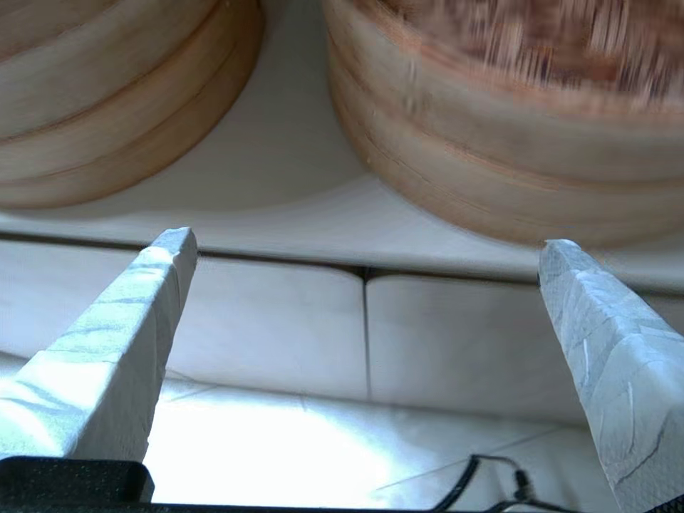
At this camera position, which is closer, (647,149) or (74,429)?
(74,429)

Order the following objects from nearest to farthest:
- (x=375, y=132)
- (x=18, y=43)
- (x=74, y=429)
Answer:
1. (x=74, y=429)
2. (x=18, y=43)
3. (x=375, y=132)

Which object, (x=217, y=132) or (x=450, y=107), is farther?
(x=217, y=132)

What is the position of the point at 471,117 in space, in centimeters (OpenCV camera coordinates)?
(5.8, -6.3, 21.1)

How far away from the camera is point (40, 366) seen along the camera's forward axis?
7.8 cm

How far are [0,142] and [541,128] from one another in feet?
0.87

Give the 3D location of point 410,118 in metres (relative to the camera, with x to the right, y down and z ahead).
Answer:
(0.035, -0.071, 0.238)

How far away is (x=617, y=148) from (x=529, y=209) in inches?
2.25

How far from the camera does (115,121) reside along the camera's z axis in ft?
0.82

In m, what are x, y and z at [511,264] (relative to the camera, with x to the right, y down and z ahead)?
(0.100, 0.005, 0.274)

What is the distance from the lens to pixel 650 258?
26.2cm

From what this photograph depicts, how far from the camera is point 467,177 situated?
244 millimetres

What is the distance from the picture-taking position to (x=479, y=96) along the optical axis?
0.652ft

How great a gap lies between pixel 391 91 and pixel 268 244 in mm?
113

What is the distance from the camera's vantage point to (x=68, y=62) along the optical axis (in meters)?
0.21

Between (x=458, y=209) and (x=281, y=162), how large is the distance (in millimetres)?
114

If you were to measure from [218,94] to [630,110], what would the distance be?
0.23m

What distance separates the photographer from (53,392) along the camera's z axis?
2.87 inches

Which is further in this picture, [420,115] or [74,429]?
[420,115]

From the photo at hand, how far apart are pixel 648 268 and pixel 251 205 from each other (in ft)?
0.77

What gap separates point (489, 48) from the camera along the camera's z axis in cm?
19.9

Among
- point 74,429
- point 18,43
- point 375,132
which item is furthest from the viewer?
point 375,132

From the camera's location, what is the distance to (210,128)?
1.001 ft
